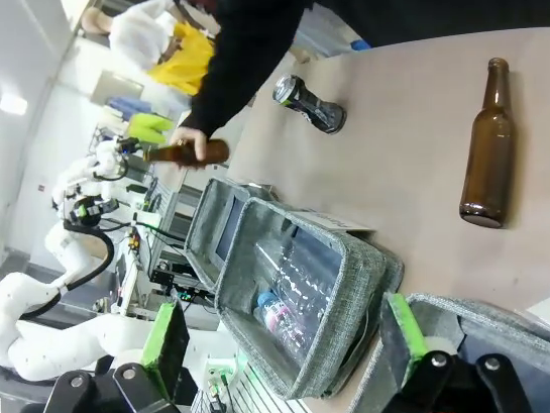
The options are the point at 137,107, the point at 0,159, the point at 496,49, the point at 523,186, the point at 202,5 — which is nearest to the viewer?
the point at 523,186

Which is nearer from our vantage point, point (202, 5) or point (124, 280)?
point (202, 5)

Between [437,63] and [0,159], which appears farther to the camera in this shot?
[0,159]

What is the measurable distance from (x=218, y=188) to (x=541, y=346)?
0.834 metres

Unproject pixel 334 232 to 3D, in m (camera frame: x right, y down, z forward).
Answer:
(0.073, 0.032, 0.446)

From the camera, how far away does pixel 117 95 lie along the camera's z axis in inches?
196.81

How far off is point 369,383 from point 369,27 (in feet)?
1.843

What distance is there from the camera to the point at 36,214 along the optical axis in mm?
4364

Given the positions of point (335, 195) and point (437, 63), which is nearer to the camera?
point (437, 63)

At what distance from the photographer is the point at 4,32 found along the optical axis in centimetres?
237.8

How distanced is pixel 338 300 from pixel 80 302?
4.761 m

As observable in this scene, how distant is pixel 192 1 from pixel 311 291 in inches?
71.49

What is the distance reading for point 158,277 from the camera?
2.305m

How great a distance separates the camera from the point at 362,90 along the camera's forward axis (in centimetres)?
62.8

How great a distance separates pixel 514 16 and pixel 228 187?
759 millimetres

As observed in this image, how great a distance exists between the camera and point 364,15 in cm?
55.8

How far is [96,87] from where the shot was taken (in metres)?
4.766

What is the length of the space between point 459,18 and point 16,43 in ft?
12.685

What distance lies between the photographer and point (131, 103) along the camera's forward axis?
16.946 feet

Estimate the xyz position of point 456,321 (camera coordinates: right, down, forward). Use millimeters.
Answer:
(186, 117, 331)

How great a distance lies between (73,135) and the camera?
461.2 centimetres

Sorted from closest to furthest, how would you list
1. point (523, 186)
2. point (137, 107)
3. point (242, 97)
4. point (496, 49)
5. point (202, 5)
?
point (523, 186)
point (496, 49)
point (242, 97)
point (202, 5)
point (137, 107)

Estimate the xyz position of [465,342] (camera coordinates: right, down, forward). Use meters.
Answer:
(0.196, 0.140, 0.324)
